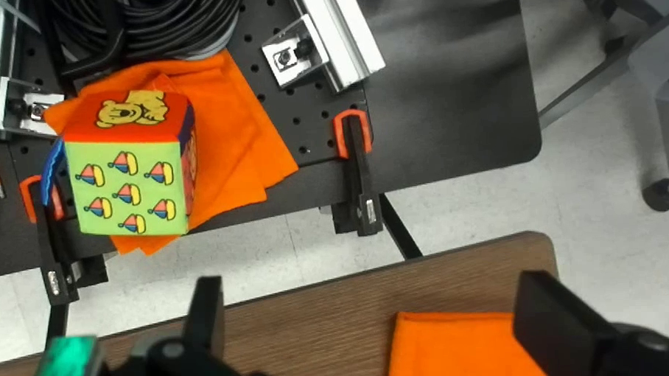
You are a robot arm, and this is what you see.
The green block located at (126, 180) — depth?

About 35.8 centimetres.

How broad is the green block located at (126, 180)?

7.8 centimetres or so.

